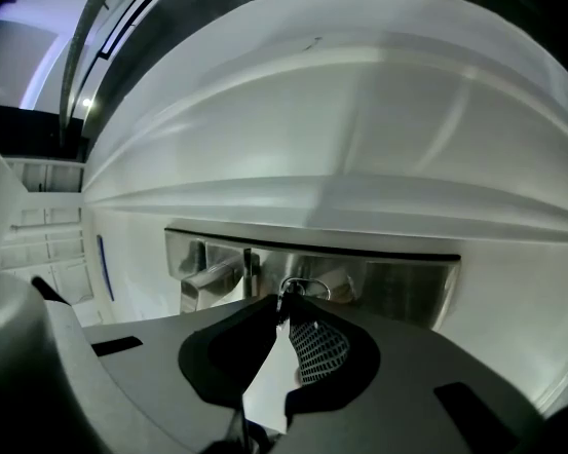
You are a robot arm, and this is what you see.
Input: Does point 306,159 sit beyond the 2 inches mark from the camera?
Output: yep
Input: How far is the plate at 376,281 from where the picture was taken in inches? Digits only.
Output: 4.1
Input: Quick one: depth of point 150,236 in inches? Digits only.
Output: 8.5
